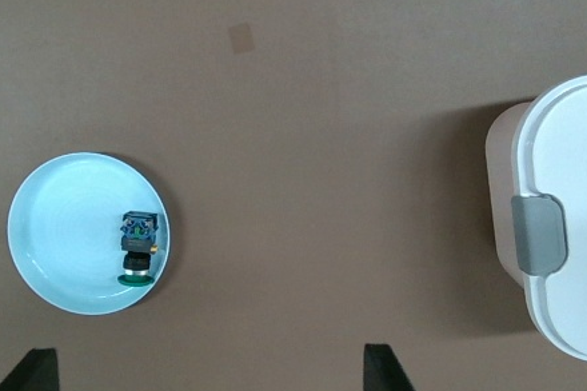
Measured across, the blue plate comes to 181 mm.
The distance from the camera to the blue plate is 586 mm.
